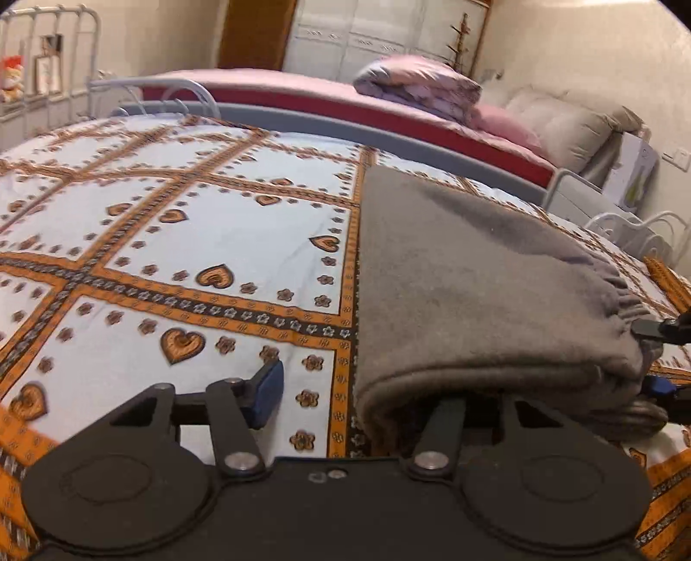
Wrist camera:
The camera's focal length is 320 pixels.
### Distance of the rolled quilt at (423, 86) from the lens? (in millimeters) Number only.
1088

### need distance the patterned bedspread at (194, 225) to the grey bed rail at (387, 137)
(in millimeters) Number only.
978

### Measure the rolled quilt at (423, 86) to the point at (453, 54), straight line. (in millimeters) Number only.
2639

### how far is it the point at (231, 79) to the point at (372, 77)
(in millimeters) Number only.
581

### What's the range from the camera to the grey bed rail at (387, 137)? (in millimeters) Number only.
1037

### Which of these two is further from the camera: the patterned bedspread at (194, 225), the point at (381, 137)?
point at (381, 137)

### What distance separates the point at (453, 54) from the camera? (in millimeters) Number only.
2720

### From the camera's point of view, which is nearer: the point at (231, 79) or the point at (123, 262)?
point at (123, 262)

